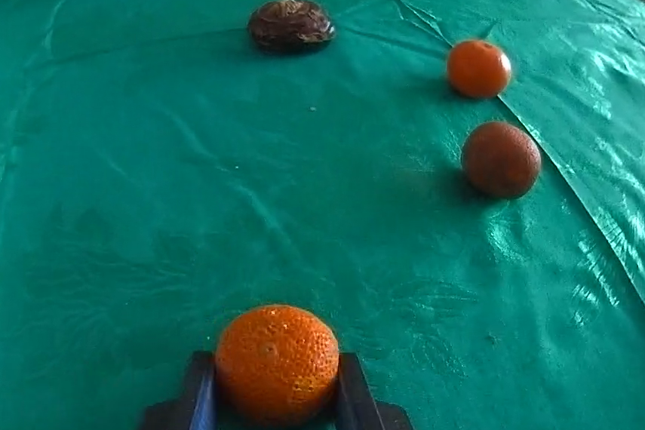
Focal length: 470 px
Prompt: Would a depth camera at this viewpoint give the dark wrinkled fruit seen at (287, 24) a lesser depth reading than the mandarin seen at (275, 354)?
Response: No.

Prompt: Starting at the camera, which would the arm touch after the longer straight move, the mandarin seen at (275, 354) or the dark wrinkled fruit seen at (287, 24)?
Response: The dark wrinkled fruit.

